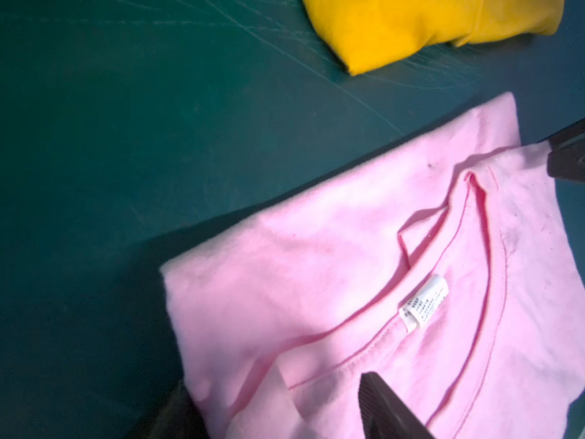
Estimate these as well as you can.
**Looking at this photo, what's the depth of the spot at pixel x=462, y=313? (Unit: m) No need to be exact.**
0.15

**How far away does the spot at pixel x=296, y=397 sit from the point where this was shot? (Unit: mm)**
95

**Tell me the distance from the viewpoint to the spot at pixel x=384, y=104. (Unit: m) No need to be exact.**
0.15

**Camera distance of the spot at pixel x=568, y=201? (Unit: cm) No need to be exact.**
25

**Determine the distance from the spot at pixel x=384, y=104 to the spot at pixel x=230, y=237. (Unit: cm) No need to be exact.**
12

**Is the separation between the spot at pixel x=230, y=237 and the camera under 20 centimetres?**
Yes.

